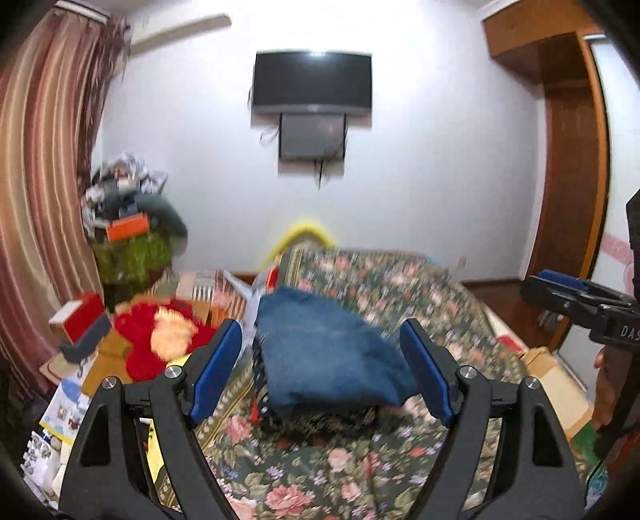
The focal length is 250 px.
- the point at column 491, row 84 z-depth (cm): 121
- depth at the point at column 341, row 175 (cm): 146
- distance from camera to the point at column 459, row 376 (cm): 7
- measured depth of the point at column 232, row 256 (cm): 159
